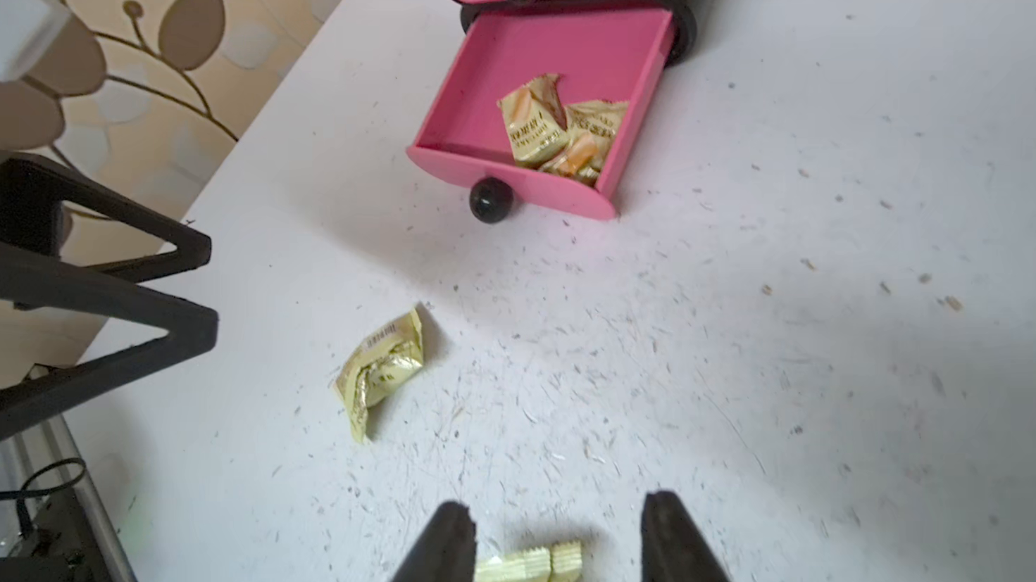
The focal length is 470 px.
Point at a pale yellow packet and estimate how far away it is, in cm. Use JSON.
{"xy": [384, 362], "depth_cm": 31.1}
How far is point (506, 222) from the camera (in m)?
0.349
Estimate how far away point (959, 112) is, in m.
0.253
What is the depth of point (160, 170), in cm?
58.3
